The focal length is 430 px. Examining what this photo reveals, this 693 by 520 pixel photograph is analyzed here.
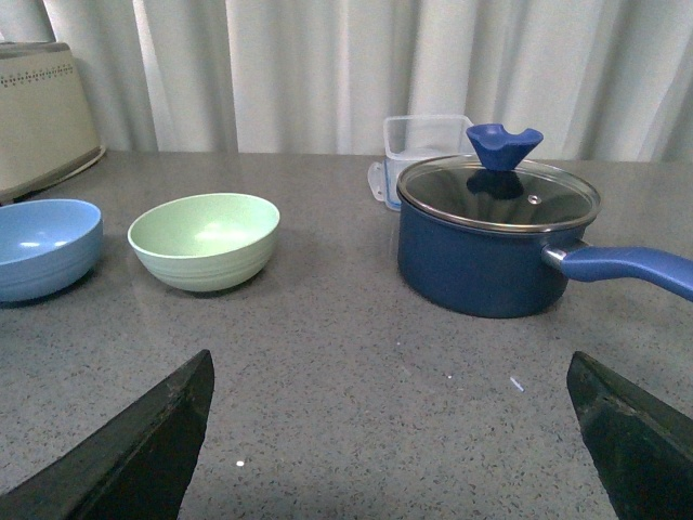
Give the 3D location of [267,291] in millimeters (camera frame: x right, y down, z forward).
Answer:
(-73, 25, 399)

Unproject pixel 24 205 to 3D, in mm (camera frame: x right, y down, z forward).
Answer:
(-329, -61, 436)

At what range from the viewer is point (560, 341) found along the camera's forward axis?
1.113 feet

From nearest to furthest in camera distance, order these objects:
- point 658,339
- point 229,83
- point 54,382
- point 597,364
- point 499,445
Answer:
point 597,364 → point 499,445 → point 54,382 → point 658,339 → point 229,83

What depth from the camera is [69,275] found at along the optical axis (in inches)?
14.91

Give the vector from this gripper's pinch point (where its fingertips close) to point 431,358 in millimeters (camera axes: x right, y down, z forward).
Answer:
(55, 47, 223)

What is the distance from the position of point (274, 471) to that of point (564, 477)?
16.4 centimetres

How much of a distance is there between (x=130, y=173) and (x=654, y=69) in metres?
0.85

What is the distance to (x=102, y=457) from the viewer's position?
6.6cm

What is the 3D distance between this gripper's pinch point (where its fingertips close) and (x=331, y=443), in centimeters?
18.2

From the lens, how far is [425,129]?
72.9 centimetres

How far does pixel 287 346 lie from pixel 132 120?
0.66 metres

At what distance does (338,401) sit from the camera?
0.29 m

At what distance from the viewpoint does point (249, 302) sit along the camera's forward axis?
384 mm

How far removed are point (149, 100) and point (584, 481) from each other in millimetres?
809

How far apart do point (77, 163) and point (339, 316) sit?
1.897 feet

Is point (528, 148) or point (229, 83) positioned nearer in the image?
point (528, 148)

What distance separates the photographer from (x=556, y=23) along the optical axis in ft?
2.11

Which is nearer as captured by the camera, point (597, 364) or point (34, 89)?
point (597, 364)

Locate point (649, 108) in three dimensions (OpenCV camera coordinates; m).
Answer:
(0.495, -0.256, 0.699)

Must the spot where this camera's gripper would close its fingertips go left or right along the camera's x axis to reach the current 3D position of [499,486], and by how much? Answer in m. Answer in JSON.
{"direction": "right", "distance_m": 0.076}

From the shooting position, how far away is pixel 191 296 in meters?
0.39

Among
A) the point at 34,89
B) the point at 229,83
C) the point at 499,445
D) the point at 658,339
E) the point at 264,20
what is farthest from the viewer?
the point at 229,83

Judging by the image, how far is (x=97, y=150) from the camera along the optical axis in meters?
0.74

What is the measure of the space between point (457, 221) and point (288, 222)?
0.26m

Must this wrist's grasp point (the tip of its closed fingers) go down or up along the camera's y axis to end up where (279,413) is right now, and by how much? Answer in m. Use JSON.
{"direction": "down", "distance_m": 0.074}

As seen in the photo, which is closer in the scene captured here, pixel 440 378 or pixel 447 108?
pixel 440 378
